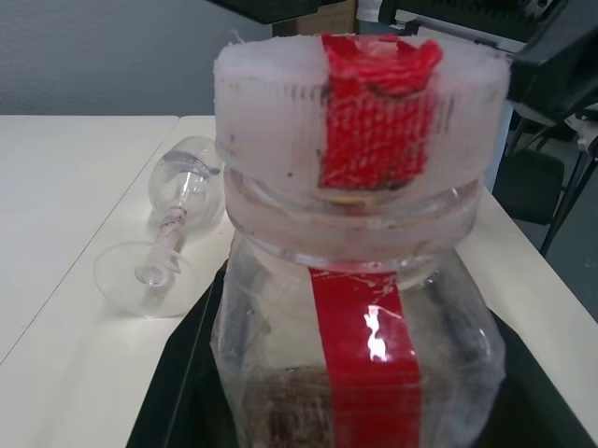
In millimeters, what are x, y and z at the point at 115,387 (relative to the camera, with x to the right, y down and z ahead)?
(-116, 101, 227)

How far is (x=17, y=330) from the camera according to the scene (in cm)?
26.1

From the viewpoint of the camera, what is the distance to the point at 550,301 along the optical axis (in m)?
0.289

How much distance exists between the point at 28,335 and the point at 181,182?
0.167m

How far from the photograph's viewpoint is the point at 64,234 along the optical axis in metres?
0.349

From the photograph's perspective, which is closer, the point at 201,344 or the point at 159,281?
the point at 201,344

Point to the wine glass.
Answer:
(173, 228)

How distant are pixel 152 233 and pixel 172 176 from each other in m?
0.057

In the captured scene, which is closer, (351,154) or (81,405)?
(351,154)

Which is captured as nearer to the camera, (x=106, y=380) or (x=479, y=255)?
(x=106, y=380)

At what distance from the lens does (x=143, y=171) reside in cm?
45.2

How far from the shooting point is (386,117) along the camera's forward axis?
68 mm

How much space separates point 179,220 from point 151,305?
86 mm

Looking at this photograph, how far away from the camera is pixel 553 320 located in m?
0.273

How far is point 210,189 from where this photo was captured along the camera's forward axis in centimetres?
34.8

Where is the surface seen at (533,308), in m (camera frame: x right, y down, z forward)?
(0.177, 0.064, 0.283)

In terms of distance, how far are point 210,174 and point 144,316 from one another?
0.143 metres

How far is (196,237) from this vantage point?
13.40 inches
